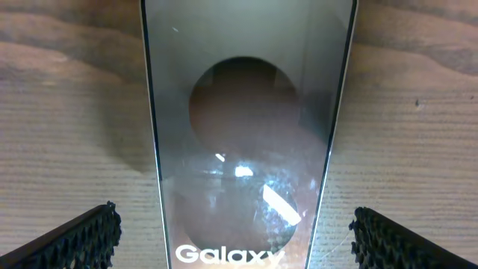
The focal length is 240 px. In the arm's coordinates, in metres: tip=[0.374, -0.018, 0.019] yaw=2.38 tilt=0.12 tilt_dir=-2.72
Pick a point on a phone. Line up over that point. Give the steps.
Phone: pixel (246, 134)
Spot straight below the gripper: (236, 192)
Error right in the picture ≈ 0.004 m
Error up in the picture ≈ 0.029 m
Picture right, in the arm's axes = (cos(yaw), sin(yaw)) = (cos(2.38), sin(2.38)) = (-0.724, 0.690)
Picture up, in the arm's axes = (-sin(yaw), cos(yaw)) = (-0.690, -0.724)
Move = error right × picture right + error up × picture up = 0.004 × (-0.724, 0.690) + 0.029 × (-0.690, -0.724) = (-0.023, -0.018) m
New position = tip + move = (0.374, -0.018) + (-0.023, -0.018) = (0.351, -0.036) m
Distance to move = √((-0.023)² + (-0.018)²) = 0.029 m
Already lined up (within 0.02 m)? 0.029 ≥ 0.02, so no
